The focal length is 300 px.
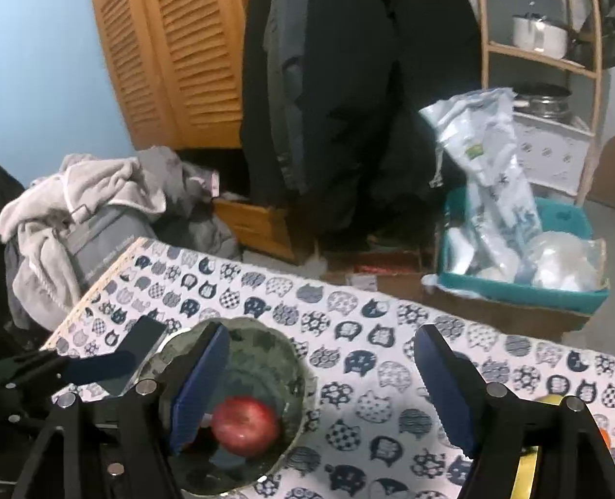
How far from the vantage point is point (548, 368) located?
26.7 centimetres

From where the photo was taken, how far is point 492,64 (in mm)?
647

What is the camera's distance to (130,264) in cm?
57.1

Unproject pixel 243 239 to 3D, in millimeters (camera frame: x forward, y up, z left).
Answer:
(1060, 35, 230)

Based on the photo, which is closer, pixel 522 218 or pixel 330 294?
pixel 330 294

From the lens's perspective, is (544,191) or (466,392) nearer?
(466,392)

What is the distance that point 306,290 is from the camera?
17.38 inches

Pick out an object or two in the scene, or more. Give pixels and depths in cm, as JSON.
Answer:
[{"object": "plate", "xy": [260, 350], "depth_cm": 40.0}, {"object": "teal bin", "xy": [571, 224], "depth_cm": 49.1}, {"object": "apple", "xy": [246, 425], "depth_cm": 26.1}]

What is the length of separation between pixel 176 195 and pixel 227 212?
0.735ft

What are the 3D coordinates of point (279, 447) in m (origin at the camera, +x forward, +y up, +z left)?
(0.273, -0.214, 0.032)

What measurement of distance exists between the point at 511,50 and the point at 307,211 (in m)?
0.593

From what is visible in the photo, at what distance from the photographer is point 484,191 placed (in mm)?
438

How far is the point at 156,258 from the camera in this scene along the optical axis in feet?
1.881

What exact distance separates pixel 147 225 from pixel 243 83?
1.327 ft

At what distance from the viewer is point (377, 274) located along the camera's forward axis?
0.744 metres

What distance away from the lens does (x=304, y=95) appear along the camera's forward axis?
1.604 ft

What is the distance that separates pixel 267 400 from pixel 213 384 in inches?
11.04

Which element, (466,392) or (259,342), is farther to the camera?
(259,342)
